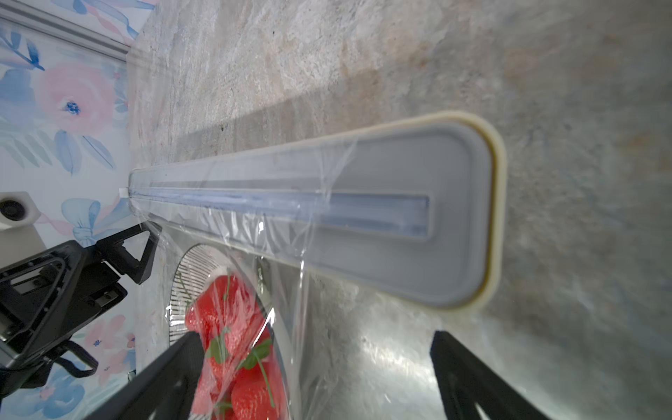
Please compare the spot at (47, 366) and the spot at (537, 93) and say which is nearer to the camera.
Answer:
the spot at (537, 93)
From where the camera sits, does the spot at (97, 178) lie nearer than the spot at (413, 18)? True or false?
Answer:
false
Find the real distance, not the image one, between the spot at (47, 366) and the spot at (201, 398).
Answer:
0.201 m
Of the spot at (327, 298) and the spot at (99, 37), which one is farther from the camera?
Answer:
the spot at (99, 37)
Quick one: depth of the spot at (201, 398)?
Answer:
0.184 m
